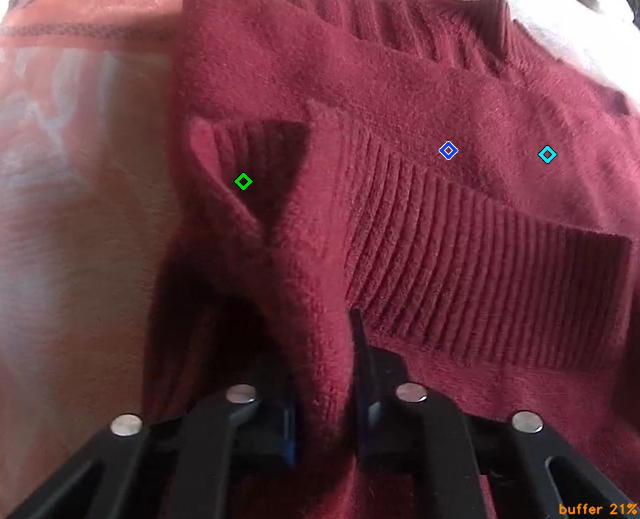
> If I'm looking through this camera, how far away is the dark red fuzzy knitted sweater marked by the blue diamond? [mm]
approx. 169 millimeters
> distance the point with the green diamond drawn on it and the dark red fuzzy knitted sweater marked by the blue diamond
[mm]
approx. 101 millimeters
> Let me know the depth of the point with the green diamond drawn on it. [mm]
approx. 126 millimeters
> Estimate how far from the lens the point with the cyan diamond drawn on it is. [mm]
approx. 188 millimeters
